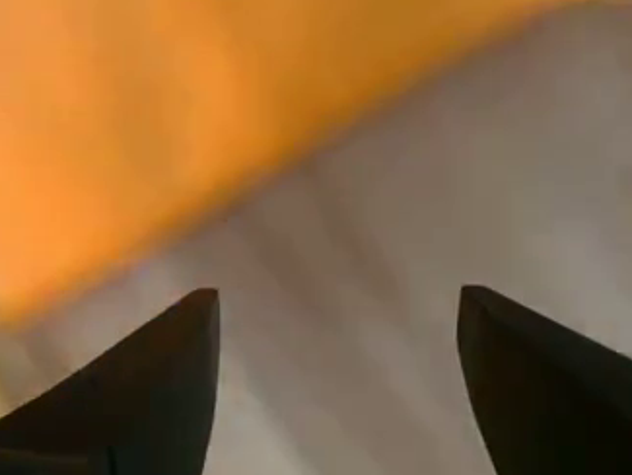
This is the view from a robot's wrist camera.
Estimate depth: the spot at x=485, y=407.

In camera coordinates, the spot at x=485, y=407 has a depth of 0.096 meters.

What distance is the spot at x=298, y=26 from the camera at?

Relative to the camera, the spot at x=298, y=26 sits at a depth of 0.165 meters.

I'd like the distance from the camera to the spot at x=483, y=199.

The camera is separated from the spot at x=483, y=199 by 0.169 meters.

